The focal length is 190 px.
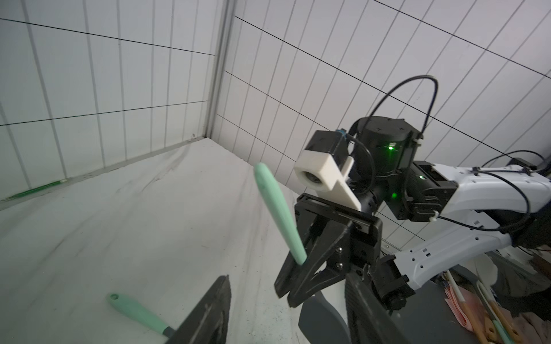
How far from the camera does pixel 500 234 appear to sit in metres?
0.342

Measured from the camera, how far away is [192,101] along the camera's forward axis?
2.239 ft

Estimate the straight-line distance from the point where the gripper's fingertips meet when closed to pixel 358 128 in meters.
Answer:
0.204

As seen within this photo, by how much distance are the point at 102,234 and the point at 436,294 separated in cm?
90.3

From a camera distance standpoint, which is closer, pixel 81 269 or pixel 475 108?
pixel 81 269

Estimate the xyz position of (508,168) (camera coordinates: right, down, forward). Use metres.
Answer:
(0.358, -0.007, 0.310)

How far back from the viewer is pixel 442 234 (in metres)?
0.405

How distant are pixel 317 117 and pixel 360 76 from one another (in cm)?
16.6

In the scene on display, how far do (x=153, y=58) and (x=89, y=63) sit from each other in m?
0.137

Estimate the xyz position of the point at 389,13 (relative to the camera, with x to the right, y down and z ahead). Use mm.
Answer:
(265, -385, 496)

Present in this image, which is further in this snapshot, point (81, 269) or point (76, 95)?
point (76, 95)

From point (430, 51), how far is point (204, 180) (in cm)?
70.7

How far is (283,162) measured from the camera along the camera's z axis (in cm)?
76.4

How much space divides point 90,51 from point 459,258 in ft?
2.701

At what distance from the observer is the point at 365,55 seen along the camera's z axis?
0.546 metres

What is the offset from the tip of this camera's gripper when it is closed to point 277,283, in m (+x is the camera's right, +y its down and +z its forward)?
(-0.008, 0.051, 0.092)

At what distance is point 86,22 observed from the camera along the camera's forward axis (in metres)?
0.366

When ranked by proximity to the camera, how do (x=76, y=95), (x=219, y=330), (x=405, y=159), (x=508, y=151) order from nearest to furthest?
(x=219, y=330), (x=405, y=159), (x=76, y=95), (x=508, y=151)

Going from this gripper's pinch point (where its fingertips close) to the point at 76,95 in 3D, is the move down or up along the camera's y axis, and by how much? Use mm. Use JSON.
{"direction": "up", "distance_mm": 202}

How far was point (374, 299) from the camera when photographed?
0.076m

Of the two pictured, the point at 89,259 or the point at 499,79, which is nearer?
the point at 89,259

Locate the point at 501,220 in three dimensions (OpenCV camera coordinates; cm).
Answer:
(37.2, 7.7, 33.1)

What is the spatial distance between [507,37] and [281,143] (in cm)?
62.6

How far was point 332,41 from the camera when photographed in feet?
1.843

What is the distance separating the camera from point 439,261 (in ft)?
1.256

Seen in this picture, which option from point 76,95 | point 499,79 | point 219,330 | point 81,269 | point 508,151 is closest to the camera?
point 219,330

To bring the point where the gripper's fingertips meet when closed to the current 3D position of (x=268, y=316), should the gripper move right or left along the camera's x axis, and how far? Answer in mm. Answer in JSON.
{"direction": "left", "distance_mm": 34}
